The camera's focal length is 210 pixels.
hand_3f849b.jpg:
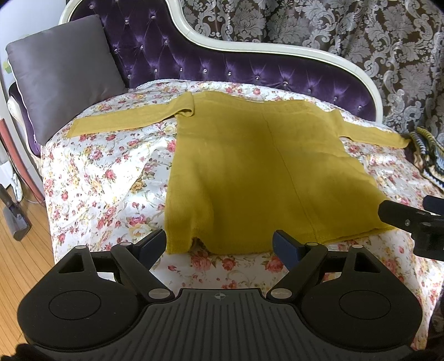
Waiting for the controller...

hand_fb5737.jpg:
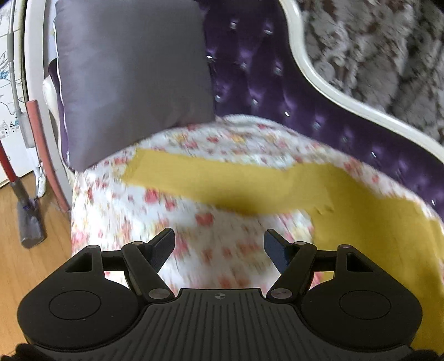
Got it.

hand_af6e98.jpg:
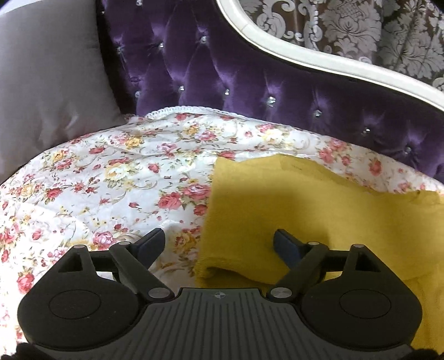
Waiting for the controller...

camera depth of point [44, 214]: 161 mm
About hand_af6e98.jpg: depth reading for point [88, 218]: 165 mm
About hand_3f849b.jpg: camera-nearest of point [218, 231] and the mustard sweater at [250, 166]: Point [218, 231]
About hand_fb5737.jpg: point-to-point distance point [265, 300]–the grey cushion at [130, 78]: 378 mm
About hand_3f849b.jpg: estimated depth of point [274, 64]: 583 mm
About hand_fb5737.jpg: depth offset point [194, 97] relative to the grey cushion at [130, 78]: 118 mm
